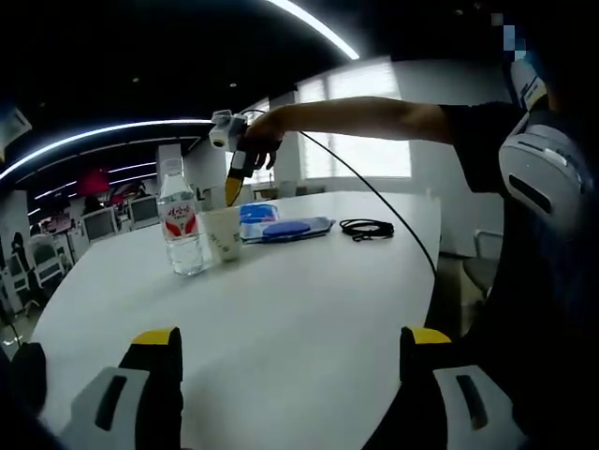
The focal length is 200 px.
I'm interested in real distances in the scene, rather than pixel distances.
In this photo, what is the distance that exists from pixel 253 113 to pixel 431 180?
357.2 centimetres

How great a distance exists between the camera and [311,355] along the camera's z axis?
0.127 m

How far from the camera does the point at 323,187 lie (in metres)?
2.790

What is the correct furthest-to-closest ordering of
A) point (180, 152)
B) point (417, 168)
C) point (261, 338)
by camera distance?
point (180, 152) → point (417, 168) → point (261, 338)

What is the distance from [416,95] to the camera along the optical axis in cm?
154.5

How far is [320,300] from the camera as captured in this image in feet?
0.649

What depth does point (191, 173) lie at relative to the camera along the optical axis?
5.955m

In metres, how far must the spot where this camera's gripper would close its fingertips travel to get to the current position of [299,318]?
0.054

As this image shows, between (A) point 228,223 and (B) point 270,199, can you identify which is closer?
(A) point 228,223

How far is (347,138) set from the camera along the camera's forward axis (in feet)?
7.912

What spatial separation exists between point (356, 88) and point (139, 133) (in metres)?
4.831

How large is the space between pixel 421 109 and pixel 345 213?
47.9 cm

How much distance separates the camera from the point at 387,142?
6.743 ft

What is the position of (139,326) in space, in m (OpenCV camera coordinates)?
(-0.166, 0.095, 0.146)

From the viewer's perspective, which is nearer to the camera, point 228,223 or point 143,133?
point 228,223

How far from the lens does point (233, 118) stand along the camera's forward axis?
12.10 inches

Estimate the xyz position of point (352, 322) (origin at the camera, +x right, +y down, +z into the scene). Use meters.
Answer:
(0.050, 0.075, 0.159)

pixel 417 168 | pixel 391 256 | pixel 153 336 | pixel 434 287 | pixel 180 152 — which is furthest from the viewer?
pixel 180 152

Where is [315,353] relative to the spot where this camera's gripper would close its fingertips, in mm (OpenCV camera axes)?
(18, 35, 4)

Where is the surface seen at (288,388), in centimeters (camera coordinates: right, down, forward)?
(-0.4, 9.5, 9.9)

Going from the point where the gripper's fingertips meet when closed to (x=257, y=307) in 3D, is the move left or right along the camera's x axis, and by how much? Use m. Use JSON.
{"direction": "left", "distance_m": 0.036}

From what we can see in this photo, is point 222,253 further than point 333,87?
No

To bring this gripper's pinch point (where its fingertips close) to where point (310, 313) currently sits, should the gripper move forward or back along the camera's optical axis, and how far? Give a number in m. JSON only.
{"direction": "forward", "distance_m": 0.054}

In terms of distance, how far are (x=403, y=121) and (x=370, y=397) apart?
376 millimetres

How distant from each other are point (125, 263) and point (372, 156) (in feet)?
8.578

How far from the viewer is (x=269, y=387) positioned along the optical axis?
0.327 feet

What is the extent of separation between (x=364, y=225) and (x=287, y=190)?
2258 mm
